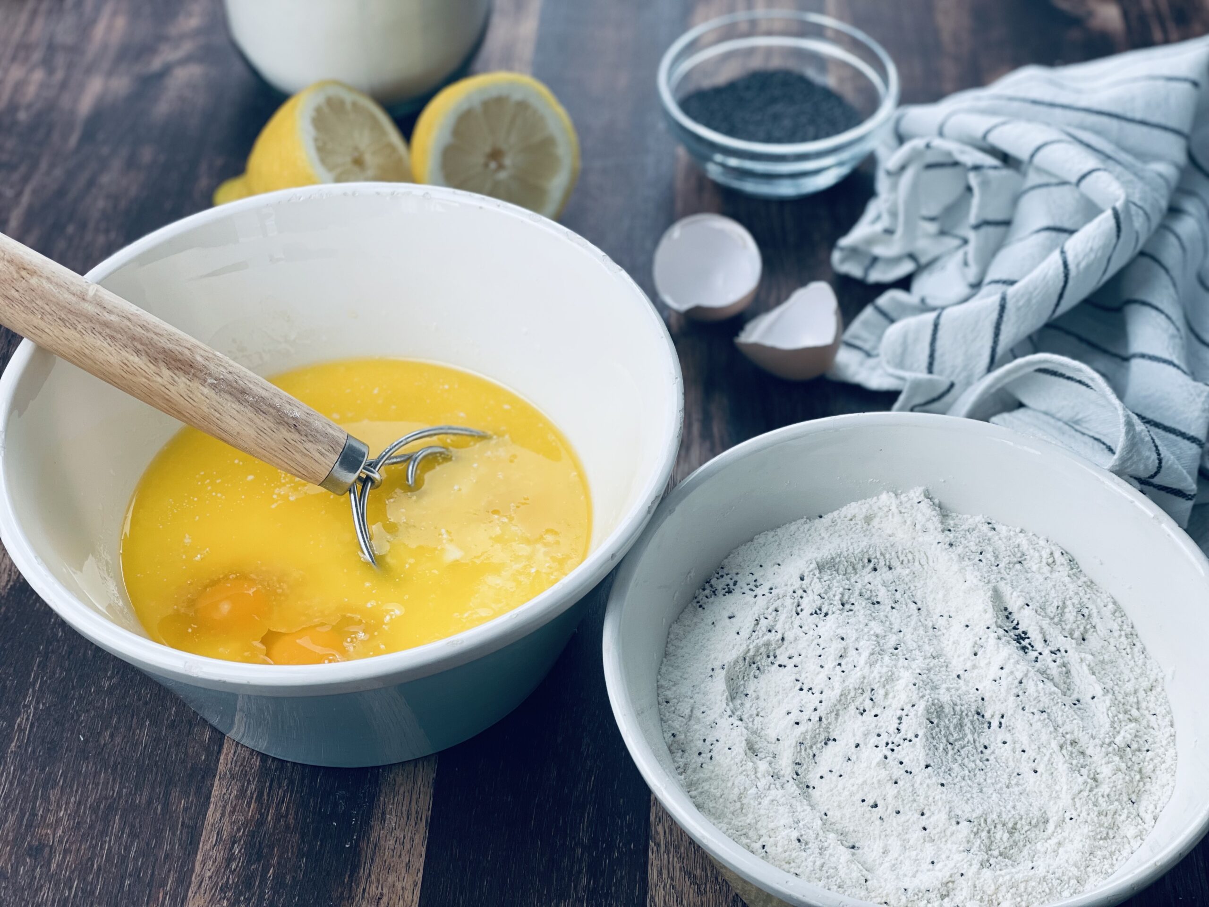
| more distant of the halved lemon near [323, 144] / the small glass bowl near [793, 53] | small glass bowl |
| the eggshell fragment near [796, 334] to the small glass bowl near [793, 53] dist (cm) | 18.8 |
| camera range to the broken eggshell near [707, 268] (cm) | 71.3 |
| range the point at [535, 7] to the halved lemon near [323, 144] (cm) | 19.9 |
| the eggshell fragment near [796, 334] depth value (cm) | 68.5 |
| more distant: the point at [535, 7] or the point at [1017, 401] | point at [535, 7] |
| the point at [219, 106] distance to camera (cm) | 79.0 |
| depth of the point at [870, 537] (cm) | 59.0 |
